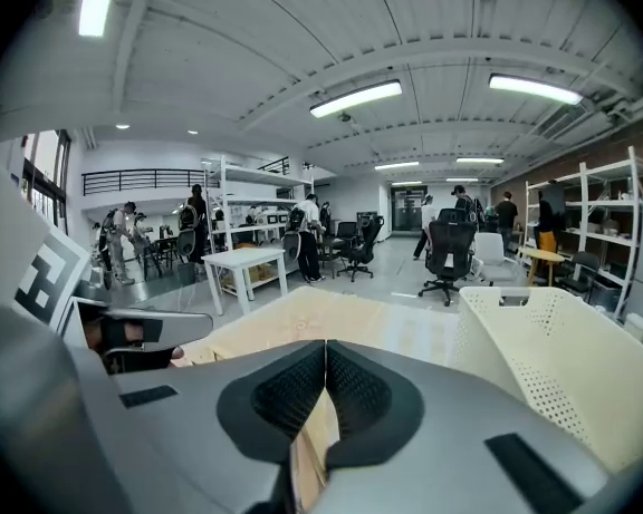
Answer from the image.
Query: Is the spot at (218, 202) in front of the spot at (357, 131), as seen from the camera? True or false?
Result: True.
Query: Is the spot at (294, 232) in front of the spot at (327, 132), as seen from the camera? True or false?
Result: True.
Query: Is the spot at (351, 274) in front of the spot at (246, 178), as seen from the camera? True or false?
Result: False.
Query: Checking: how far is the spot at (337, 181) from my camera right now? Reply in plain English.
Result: The camera is 5.56 m from the spot at (337, 181).
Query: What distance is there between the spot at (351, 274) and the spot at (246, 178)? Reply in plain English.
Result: It's about 2.53 m.
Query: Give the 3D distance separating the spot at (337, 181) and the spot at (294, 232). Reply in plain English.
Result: Somewhere around 3.91 m.
